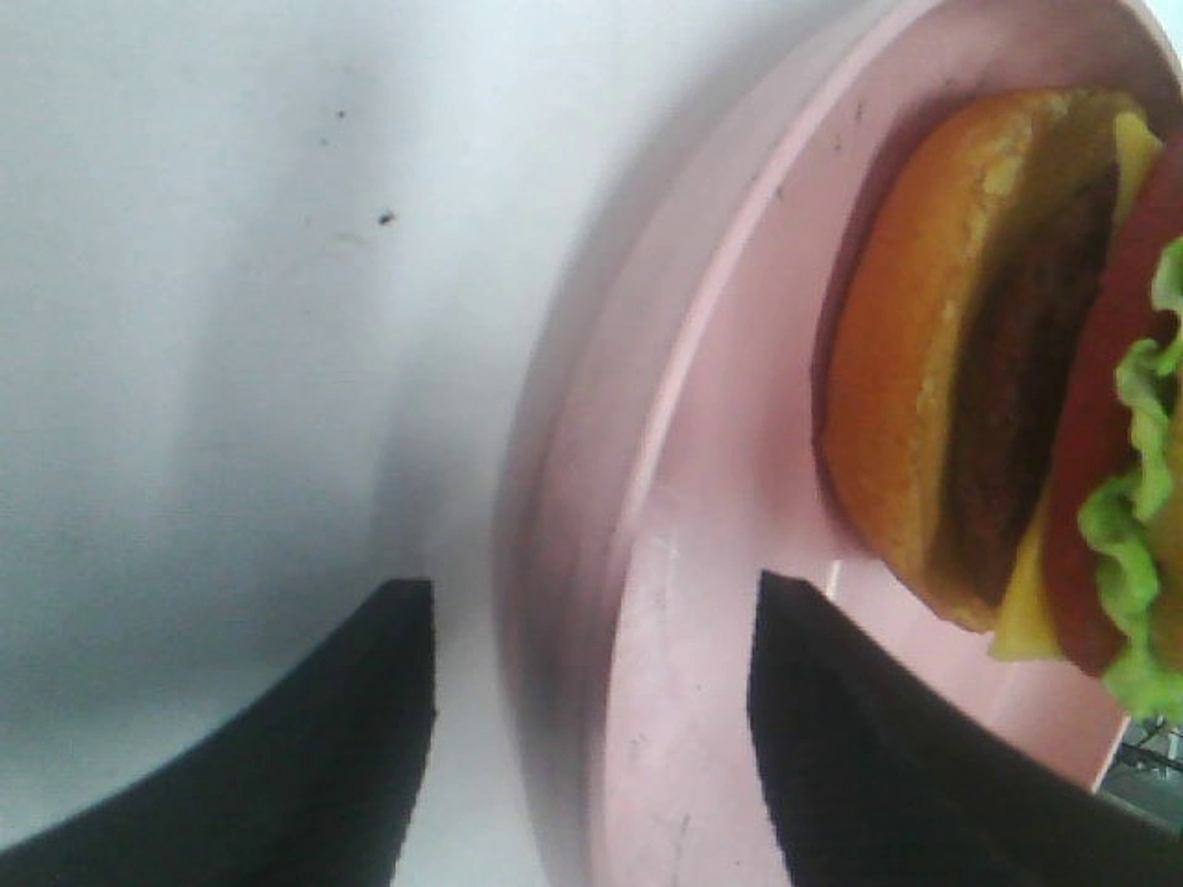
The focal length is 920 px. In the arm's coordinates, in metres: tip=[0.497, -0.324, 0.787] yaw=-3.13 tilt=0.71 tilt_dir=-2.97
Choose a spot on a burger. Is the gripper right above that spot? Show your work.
Burger: pixel (999, 353)
Spot straight below the gripper: (513, 601)
Offset right in the image ≈ 0.069 m
Offset up in the image ≈ 0.033 m
Image right, in the arm's axes = (cos(yaw), sin(yaw)) = (cos(-3.13), sin(-3.13)) = (-1.000, -0.012)
Image up, in the arm's axes = (-sin(yaw), cos(yaw)) = (0.012, -1.000)
Move = offset right * image right + offset up * image up = 0.069 * (-1.000, -0.012) + 0.033 * (0.012, -1.000) = (-0.069, -0.034) m
Goal = tip + move = (0.497, -0.324) + (-0.069, -0.034) = (0.428, -0.358) m
Length of the move = sqrt((-0.069)^2 + (-0.034)^2) = 0.077 m
Lined up (within 0.02 m)? 0.077 >= 0.02, so no
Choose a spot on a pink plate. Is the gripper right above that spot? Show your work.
Pink plate: pixel (703, 610)
Spot straight below the gripper: (513, 601)
Offset right in the image ≈ 0.044 m
Offset up in the image ≈ -0.017 m
Image right, in the arm's axes = (cos(yaw), sin(yaw)) = (cos(-3.13), sin(-3.13)) = (-1.000, -0.012)
Image up, in the arm's axes = (-sin(yaw), cos(yaw)) = (0.012, -1.000)
Move = offset right * image right + offset up * image up = 0.044 * (-1.000, -0.012) + (-0.017) * (0.012, -1.000) = (-0.044, 0.016) m
Goal = tip + move = (0.497, -0.324) + (-0.044, 0.016) = (0.453, -0.308) m
Length of the move = sqrt((-0.044)^2 + 0.016^2) = 0.047 m
Lined up (within 0.02 m)? 0.047 >= 0.02, so no
